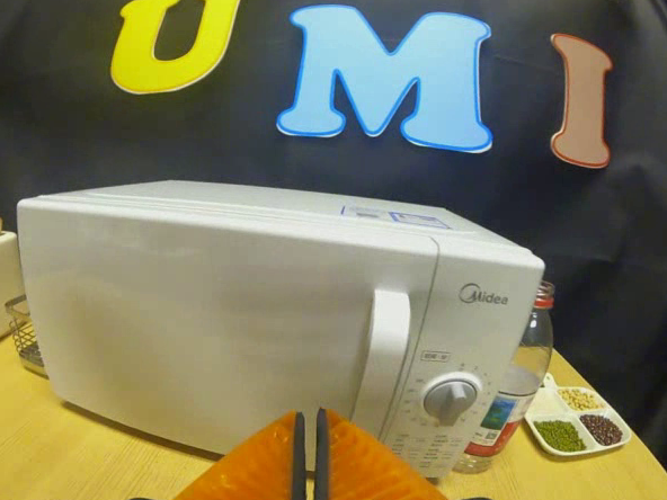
Find the distance between the divided white dish at column 578, row 420 and the camera. Answer in centimetres.
Answer:
32.1
Does point column 220, row 241 or point column 572, row 146 sit farther from the camera?
Answer:
point column 572, row 146
I want to know how far the divided white dish at column 578, row 420 is from point column 407, row 264. Answer in centimetres.
Answer:
35.9
Determine the distance from the round dial at column 452, row 396 to point column 133, row 380. Answer in centimetres.
Answer:
22.9
So which is further, point column 407, row 264 or point column 133, row 380?
Answer:
point column 133, row 380
Pick the nearer of point column 406, row 270 and point column 339, row 109.
Answer:
point column 406, row 270
For my depth test, please say which of the round dial at column 452, row 396 and point column 372, row 356 is the farther object.
Answer:
round dial at column 452, row 396
What's the as-the-crow-flies distance from point column 572, row 146 to point column 406, row 270 in centimetres?
Answer:
53.3
